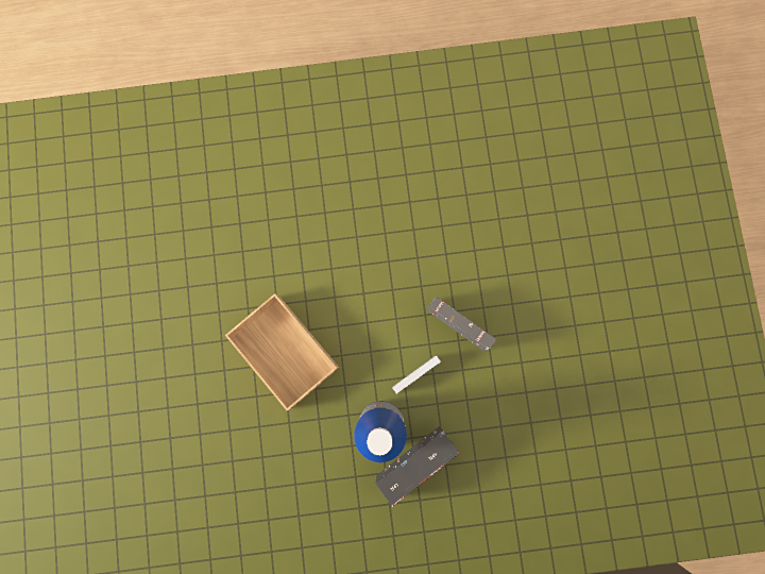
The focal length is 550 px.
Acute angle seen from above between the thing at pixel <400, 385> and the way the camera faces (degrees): 59
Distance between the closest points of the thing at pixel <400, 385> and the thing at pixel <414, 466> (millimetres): 78
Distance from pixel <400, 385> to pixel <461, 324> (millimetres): 128
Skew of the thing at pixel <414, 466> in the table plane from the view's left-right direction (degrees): 37
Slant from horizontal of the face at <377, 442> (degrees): 0
